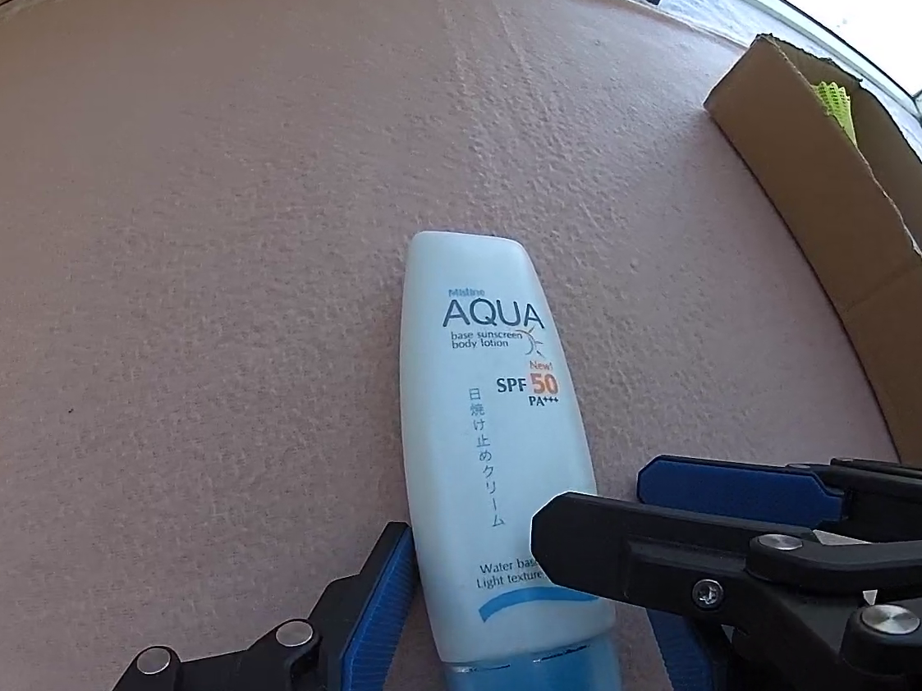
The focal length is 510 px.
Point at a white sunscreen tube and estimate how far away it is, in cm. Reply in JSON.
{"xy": [494, 435], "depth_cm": 12.2}
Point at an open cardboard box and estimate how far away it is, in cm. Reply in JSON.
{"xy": [856, 236], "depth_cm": 21.9}
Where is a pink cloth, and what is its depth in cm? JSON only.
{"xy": [199, 253], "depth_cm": 13.1}
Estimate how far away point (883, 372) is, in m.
0.233
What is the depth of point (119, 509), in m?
0.102
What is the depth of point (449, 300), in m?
0.134
